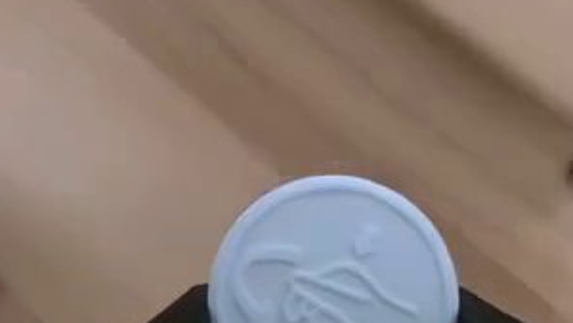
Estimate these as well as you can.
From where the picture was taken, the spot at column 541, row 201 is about 235 mm away.
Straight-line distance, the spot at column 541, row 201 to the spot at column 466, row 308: 157 mm.
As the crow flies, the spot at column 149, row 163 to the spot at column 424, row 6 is 124 mm.
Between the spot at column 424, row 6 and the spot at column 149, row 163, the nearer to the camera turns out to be the spot at column 424, row 6.
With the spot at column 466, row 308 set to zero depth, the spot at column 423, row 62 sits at 154 mm.
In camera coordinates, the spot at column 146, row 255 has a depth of 252 mm.
